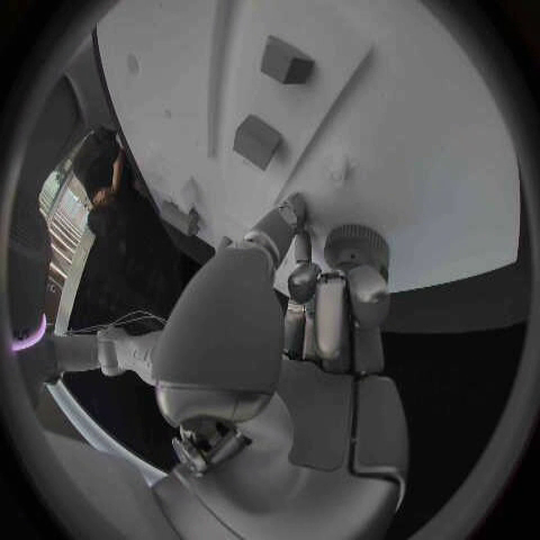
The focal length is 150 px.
depth from camera for the blocks at (257, 141)
[centimetres] 6.7
